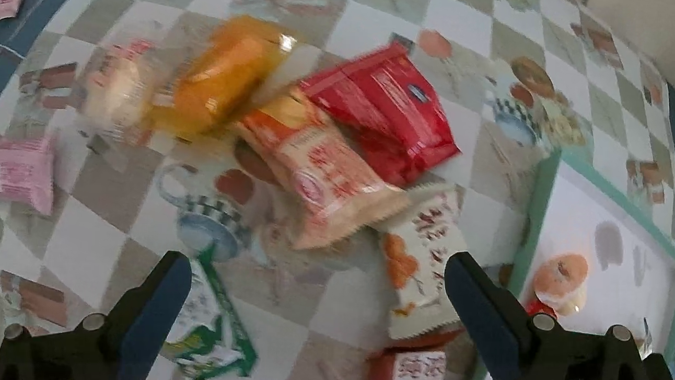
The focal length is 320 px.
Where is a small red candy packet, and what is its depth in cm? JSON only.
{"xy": [379, 94], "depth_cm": 17.8}
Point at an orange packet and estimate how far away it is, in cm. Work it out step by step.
Position in the image: (304, 149)
Endpoints: (288, 92), (355, 230)
Apparent size = sqrt((355 - 288)**2 + (230 - 92)**2) = 153 px
Physical size ~ 8.7 cm
Distance = focal length * physical size / apparent size = 320 * 8.7 / 153 = 18.2 cm
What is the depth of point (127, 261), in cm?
17.9
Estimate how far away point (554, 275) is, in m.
0.17
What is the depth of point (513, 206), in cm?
20.1
